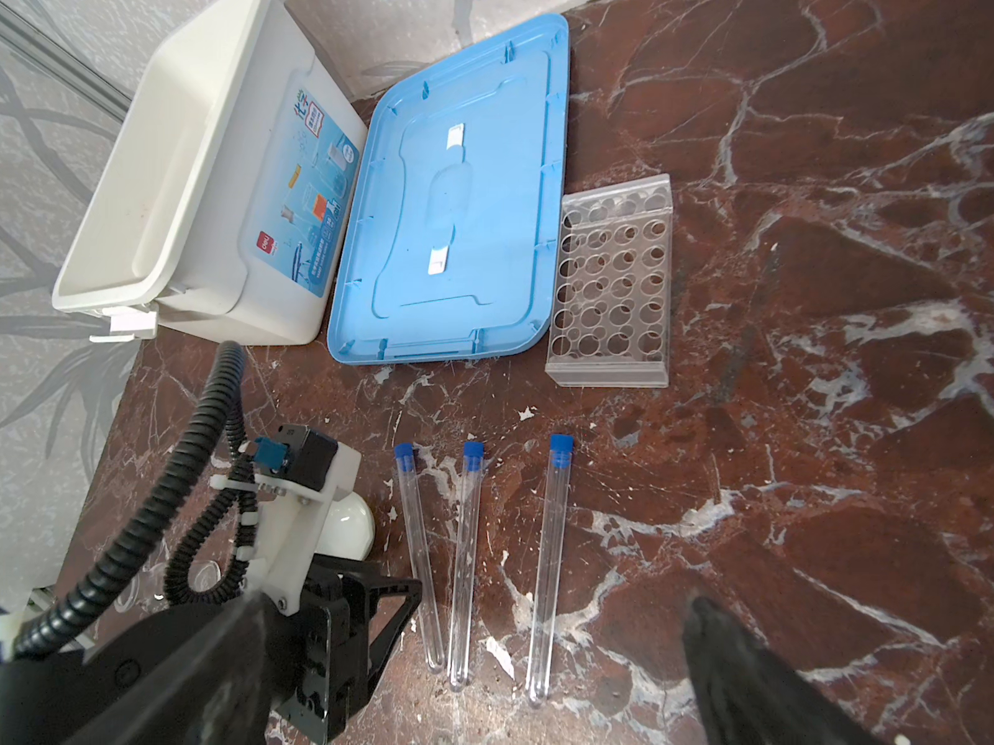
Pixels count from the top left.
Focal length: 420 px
Is the perpendicular distance from the blue lid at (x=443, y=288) to the gripper's pointing axis greater than 10 millimetres? True or false?
true
i'm wondering: would 720 millimetres forward leave the fingertips short of the blue lid? True or false?
false
For moving the blue lid to the blue-capped test tube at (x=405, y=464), state the direction in the image: up or down.
down
In image terms, is the needed movement of the blue-capped test tube to the left or to the right to align it with the gripper?
right
